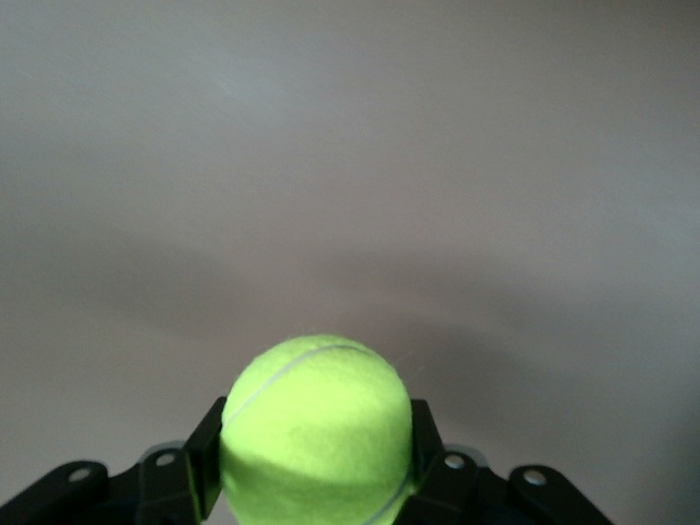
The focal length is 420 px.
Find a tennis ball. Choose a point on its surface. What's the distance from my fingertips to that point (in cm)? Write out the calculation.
Where the fingertips would meet: pixel (324, 418), depth ≈ 16.4 cm
Tennis ball: pixel (314, 453), depth ≈ 12.1 cm
Ahead = object depth − fingertip depth = 12.1 − 16.4 = -4.3 cm
Right of the fingertips ≈ 0.0 cm
Down from the fingertips ≈ -0.5 cm
Distance = √(ahead² + right² + down²) = √((-4.3)² + 0.0² + (-0.5)²) = 4.3 cm
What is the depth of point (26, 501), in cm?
9.7
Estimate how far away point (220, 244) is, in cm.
31.4
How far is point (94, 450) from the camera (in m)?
0.354
